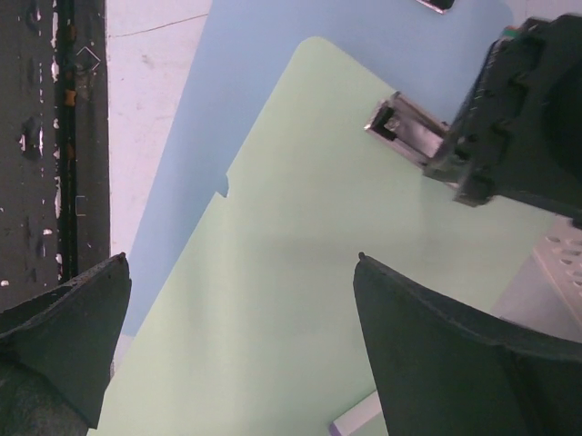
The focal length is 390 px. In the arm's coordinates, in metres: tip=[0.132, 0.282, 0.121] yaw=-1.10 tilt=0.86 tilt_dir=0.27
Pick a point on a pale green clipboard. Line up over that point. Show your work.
Pale green clipboard: at (245, 362)
Spot straight below the gripper: (203, 233)
Gap right in the picture ≈ 0.029 m
Gap up in the picture ≈ -0.091 m
Picture right, in the arm's axes = (cos(yaw), sin(yaw)) = (cos(-1.10), sin(-1.10)) = (0.454, -0.891)
Picture up, in the arm's axes = (-sin(yaw), cos(yaw)) = (0.891, 0.454)
Move = gap right * picture right + gap up * picture up = 0.029 * (0.454, -0.891) + (-0.091) * (0.891, 0.454) = (-0.068, -0.067) m
New position = tip + move = (0.132, 0.282) + (-0.068, -0.067) = (0.064, 0.215) m
Length of the move = sqrt((-0.068)^2 + (-0.067)^2) = 0.095 m
Lined up already (within 0.02 m)? 0.095 >= 0.02, so no
